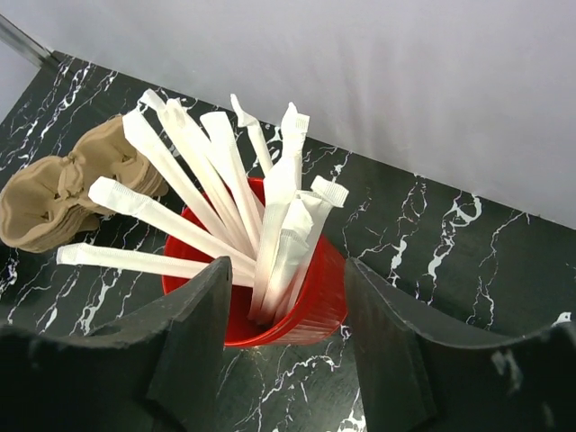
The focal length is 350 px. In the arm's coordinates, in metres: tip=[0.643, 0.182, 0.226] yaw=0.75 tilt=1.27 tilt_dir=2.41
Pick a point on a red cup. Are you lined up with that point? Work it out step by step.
Red cup: at (305, 305)
Where the gripper would land if it went straight down: (322, 296)
Gap right in the image ≈ -0.008 m
Gap up in the image ≈ -0.006 m
Image right, in the arm's axes = (cos(yaw), sin(yaw)) = (cos(0.75), sin(0.75)) = (0.732, 0.682)
Image up, in the arm's axes = (-sin(yaw), cos(yaw)) = (-0.682, 0.732)
Move = gap right × image right + gap up × image up = -0.008 × (0.732, 0.682) + (-0.006) × (-0.682, 0.732) = (-0.002, -0.010) m
New position = tip + move = (0.643, 0.182) + (-0.002, -0.010) = (0.641, 0.172) m
Distance to move = √((-0.002)² + (-0.010)²) = 0.010 m
Lined up (within 0.02 m)? 0.010 < 0.02, so yes
